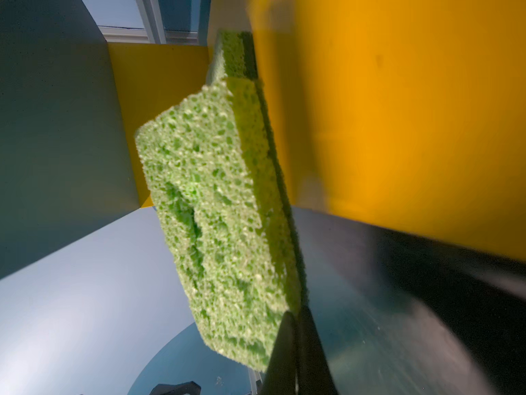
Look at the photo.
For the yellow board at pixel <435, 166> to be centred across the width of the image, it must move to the left.
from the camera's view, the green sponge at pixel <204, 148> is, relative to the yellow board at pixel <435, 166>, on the left.
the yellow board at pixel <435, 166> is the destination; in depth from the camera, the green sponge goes closer
